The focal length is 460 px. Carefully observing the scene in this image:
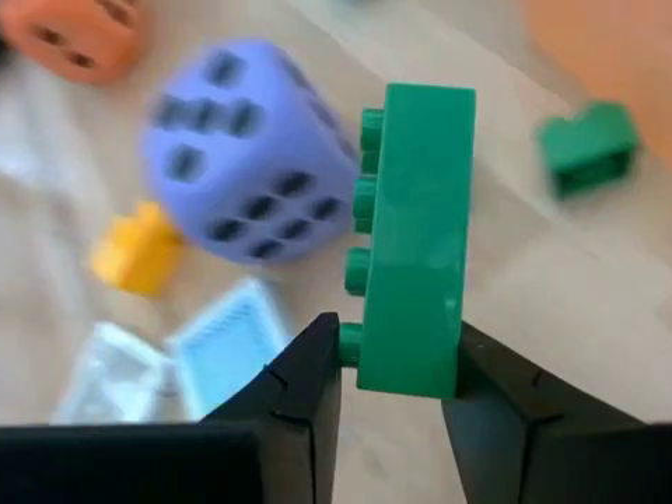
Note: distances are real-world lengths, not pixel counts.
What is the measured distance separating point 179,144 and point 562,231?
168mm

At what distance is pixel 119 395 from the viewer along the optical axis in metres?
0.26

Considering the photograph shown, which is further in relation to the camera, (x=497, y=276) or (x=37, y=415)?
(x=37, y=415)

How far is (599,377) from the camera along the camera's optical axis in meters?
0.17

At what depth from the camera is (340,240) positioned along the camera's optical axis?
23.8cm

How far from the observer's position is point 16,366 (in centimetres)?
33.7

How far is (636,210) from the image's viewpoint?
0.18 metres

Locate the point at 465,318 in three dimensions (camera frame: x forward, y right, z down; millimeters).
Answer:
(197, 57, 29)

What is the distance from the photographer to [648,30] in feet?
0.64

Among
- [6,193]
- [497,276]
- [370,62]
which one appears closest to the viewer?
[497,276]

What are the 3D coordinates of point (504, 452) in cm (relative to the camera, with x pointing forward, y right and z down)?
(6.6, 2.5, 3.0)

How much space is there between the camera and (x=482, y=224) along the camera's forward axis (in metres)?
0.20

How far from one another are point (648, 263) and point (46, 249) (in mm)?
403

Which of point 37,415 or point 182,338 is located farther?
point 37,415

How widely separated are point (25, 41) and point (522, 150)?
1.241ft

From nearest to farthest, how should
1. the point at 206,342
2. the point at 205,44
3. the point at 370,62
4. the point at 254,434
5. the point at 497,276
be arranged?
the point at 254,434, the point at 497,276, the point at 206,342, the point at 370,62, the point at 205,44

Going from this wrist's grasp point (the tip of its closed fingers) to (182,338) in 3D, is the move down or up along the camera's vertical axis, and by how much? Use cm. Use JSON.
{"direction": "down", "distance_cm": 2.7}

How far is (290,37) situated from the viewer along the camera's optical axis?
11.99 inches

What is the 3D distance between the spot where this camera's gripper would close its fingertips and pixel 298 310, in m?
0.13

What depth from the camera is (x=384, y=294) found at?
88 millimetres

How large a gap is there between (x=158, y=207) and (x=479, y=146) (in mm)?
191

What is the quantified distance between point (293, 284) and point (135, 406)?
11.1 centimetres

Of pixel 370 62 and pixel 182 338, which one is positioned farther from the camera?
pixel 370 62

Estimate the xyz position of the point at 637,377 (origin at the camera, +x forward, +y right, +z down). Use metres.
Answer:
(0.162, 0.110, 0.046)

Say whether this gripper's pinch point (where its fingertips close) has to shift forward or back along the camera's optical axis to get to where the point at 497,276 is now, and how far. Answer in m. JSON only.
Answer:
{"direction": "forward", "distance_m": 0.087}

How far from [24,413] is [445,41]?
368 mm

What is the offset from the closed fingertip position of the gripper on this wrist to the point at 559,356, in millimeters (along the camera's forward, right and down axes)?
(67, 76, 22)
